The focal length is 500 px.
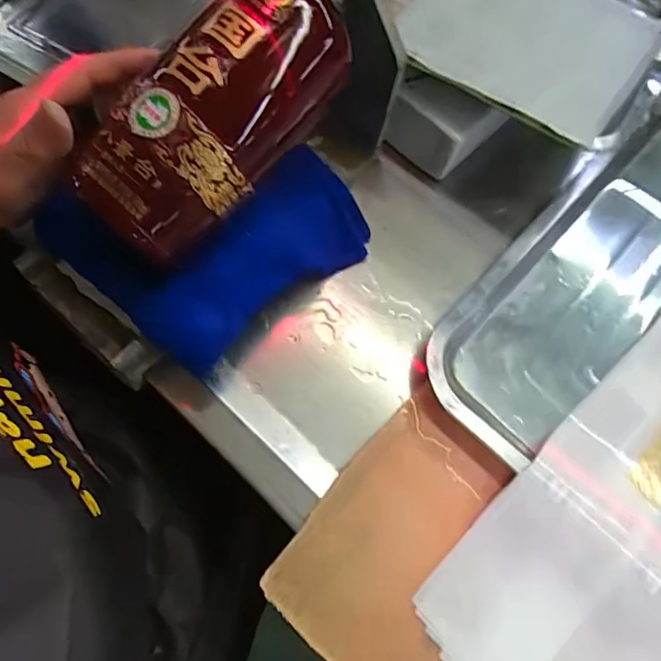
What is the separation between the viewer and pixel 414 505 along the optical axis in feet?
0.959

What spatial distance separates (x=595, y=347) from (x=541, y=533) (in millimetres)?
135

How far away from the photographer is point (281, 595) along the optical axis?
27.3 cm

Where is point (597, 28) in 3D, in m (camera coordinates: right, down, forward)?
(0.198, -0.225, 0.380)

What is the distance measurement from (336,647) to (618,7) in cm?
49.0

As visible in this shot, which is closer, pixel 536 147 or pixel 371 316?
pixel 371 316

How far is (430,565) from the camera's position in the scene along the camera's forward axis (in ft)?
0.933

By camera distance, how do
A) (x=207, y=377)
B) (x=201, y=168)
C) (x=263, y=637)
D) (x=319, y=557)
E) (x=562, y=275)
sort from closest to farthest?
(x=201, y=168), (x=319, y=557), (x=207, y=377), (x=562, y=275), (x=263, y=637)

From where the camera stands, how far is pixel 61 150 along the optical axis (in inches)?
9.49

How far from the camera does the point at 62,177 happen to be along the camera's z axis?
24.7 cm

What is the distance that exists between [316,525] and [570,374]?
195 millimetres

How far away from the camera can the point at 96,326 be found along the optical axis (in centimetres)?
30.6

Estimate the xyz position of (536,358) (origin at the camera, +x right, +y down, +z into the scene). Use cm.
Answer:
(13.8, 1.9, 34.1)

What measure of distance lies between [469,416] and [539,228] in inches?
5.67

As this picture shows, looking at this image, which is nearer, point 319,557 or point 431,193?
point 319,557

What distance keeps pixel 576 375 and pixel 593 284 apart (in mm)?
72

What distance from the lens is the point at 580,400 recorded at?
335 mm

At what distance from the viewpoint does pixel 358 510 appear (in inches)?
11.37

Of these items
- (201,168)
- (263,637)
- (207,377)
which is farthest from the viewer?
(263,637)

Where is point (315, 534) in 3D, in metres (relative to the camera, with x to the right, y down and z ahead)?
(-0.009, 0.117, 0.285)

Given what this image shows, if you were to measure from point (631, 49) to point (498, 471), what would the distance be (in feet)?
1.055

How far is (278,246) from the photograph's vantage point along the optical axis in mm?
314
